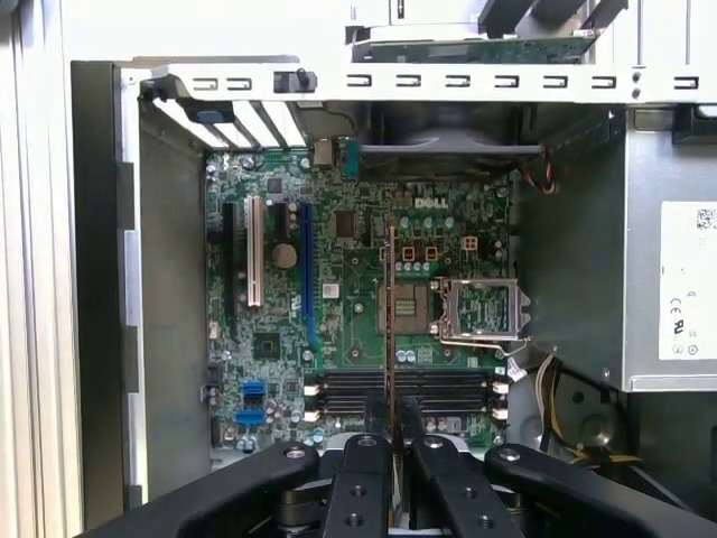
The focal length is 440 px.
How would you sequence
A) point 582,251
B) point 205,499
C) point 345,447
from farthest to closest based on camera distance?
point 582,251 → point 345,447 → point 205,499

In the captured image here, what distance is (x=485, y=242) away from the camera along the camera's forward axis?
1.171ft

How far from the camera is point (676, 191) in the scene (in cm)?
21.5

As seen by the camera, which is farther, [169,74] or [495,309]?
[495,309]

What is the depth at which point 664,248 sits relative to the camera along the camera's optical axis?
216 millimetres

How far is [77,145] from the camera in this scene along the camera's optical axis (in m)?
0.199

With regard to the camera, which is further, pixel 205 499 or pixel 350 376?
pixel 350 376

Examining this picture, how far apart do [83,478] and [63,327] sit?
204mm

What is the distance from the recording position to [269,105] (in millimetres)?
254

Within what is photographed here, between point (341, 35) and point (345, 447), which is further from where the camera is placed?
point (341, 35)

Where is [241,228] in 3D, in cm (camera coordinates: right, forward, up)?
(-9.4, 35.5, 3.6)

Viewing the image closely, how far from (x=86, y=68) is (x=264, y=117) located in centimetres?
9.8

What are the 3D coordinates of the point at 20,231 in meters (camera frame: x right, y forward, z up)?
(-0.282, 0.365, 0.035)

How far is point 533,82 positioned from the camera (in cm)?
19.6

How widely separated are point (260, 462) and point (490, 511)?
53 millimetres

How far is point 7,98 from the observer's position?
1.183ft

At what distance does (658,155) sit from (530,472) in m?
0.187

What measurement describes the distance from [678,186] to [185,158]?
1.016 feet

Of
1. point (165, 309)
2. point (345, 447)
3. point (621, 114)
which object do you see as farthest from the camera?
point (165, 309)

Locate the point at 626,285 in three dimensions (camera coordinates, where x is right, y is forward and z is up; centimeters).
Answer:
(13.3, 21.8, -0.6)

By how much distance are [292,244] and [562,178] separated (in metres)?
0.201

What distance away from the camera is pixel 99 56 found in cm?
35.9

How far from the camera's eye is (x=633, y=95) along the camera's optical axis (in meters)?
0.197
